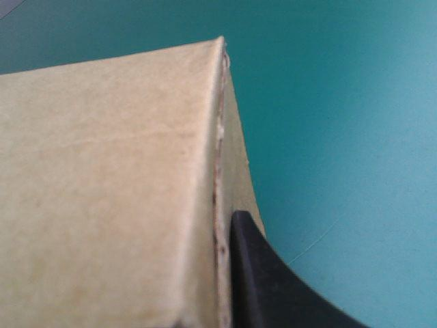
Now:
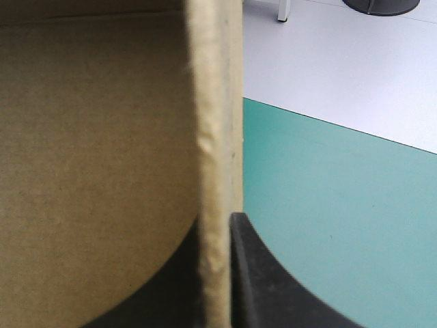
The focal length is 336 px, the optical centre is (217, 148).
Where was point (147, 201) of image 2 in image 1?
out of view
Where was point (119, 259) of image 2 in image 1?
out of view
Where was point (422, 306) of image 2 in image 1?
out of view
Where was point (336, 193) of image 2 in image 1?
out of view
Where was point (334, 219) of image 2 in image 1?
out of view
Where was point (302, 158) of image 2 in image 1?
[378, 39]
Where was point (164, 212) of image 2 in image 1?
out of view
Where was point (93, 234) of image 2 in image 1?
out of view
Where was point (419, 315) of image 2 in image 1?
out of view
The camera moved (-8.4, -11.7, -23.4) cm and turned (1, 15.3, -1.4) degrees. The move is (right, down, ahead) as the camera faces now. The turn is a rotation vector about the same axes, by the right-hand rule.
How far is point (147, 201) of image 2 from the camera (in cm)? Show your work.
In image 1: out of view, so can't triangulate
Depth ≈ 19.7 cm
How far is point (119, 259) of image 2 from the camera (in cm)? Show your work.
In image 1: out of view, so can't triangulate
Depth ≈ 20.1 cm
